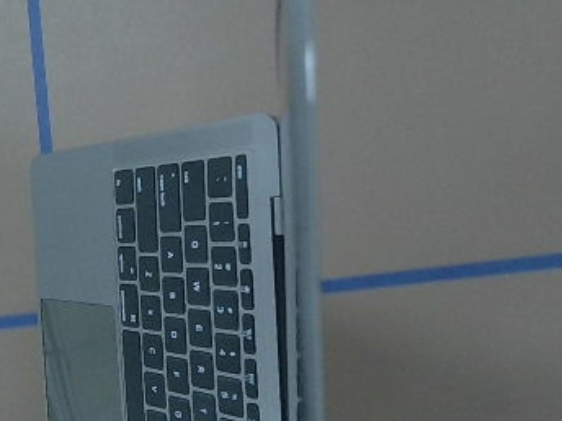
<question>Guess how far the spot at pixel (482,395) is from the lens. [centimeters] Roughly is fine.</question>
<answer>Around 50 centimeters.</answer>
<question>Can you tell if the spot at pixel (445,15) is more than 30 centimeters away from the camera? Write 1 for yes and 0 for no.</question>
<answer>1</answer>
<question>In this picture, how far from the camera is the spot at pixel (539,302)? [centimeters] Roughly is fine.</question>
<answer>Around 49 centimeters.</answer>
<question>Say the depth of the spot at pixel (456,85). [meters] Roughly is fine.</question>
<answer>Around 0.52 meters.</answer>
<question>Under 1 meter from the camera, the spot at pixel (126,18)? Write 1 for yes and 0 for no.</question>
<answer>1</answer>
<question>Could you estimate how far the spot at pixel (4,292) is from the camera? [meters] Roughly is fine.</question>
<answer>Around 0.56 meters.</answer>
